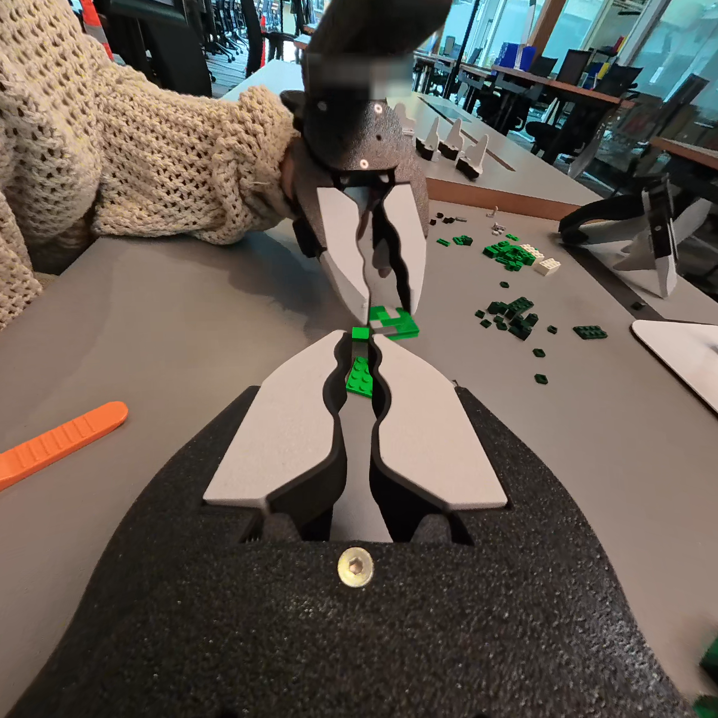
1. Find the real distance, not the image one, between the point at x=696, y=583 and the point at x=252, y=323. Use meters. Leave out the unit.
0.32
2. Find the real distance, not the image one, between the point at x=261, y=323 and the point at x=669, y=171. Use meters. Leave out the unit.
2.24
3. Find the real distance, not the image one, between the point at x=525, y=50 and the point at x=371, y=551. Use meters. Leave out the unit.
4.33
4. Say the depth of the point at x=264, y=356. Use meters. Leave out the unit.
0.22
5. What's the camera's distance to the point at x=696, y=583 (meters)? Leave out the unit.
0.16
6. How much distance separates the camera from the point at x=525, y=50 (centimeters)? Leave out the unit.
283
